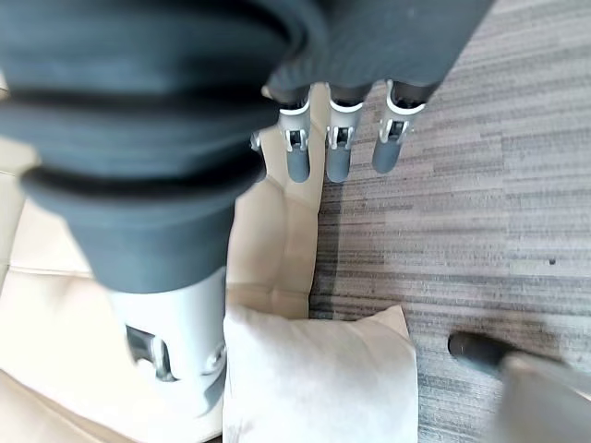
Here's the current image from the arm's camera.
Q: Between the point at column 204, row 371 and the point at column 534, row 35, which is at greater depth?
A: The point at column 534, row 35
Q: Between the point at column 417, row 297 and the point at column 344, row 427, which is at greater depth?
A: The point at column 417, row 297
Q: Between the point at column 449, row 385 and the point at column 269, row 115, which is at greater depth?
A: The point at column 449, row 385
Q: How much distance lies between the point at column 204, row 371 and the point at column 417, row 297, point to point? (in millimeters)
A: Around 572 millimeters
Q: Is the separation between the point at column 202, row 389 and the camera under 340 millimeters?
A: Yes
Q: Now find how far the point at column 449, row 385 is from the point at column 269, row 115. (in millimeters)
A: Around 659 millimeters
